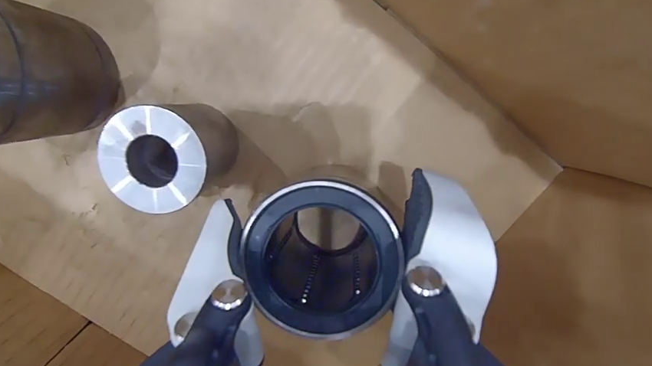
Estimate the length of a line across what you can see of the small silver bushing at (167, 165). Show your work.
Physical span ≈ 3.7 cm
Edges: (167, 106), (168, 212)
Span in the image = √((168 - 167)² + (212 - 106)²) = 106 px
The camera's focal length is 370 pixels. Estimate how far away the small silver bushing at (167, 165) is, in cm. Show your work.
Distance = focal length × physical span / span in the image = 370 × 3.7 / 106 = 12.9 cm
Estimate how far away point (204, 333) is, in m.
0.080
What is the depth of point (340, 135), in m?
0.170
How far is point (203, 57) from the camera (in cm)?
16.1
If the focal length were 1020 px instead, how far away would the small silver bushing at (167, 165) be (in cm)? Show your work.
Distance = focal length × physical span / span in the image = 1020 × 3.7 / 106 = 35.6 cm
